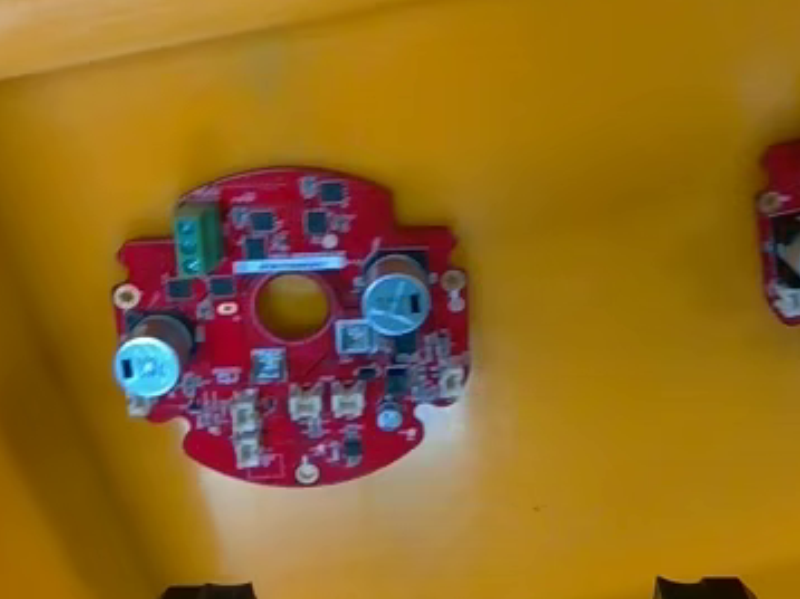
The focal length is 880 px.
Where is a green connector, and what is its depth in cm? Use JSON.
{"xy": [197, 233], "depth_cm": 21.0}
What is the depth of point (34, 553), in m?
0.225
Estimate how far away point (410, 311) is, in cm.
21.5
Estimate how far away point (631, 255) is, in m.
0.241
